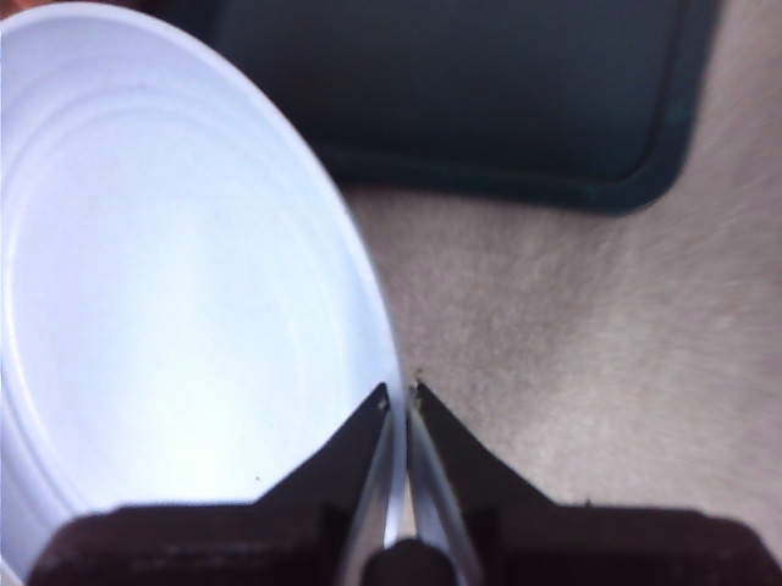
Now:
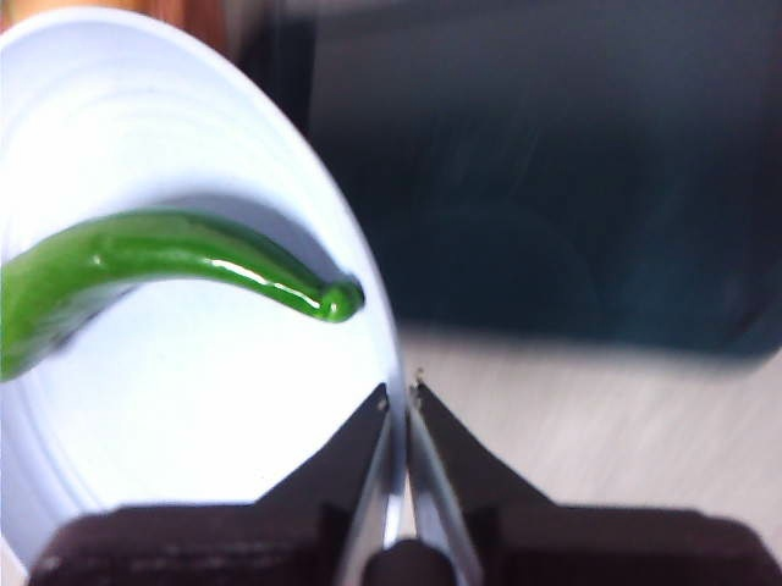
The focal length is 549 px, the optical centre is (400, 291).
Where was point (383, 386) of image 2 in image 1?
on the gripper
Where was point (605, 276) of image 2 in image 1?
[511, 117]
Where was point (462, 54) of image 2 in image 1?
out of view
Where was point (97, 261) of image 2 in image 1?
out of view
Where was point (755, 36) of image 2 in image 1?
out of view
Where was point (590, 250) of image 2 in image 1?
[501, 90]
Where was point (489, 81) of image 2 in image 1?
out of view
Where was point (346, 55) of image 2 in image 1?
out of view
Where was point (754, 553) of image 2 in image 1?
on the gripper
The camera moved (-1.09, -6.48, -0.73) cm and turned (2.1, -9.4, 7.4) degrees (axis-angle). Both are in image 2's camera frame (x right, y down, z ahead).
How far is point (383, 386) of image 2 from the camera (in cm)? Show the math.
In image 1: it moves with the camera, so can't triangulate
Estimated depth ≈ 12.7 cm
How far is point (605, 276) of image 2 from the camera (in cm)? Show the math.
In image 1: (511, 117)
Lens distortion: small
Corrected for the turn = (511, 117) rotated by (-2.1, 9.4, -7.4) degrees = (583, 113)
Parallax in y = 113 - 276 = -163 px
Pixels from centre = 113 - 291 = -178 px
Depth = (focal length · move down - pixels from centre · move ahead) / parallax = (549 · (-6.48) - (-178) · (-0.73)) / (-163) = (-3557.52 - 129.94) / (-163) = -3687.46 / (-163) = 22.6 cm
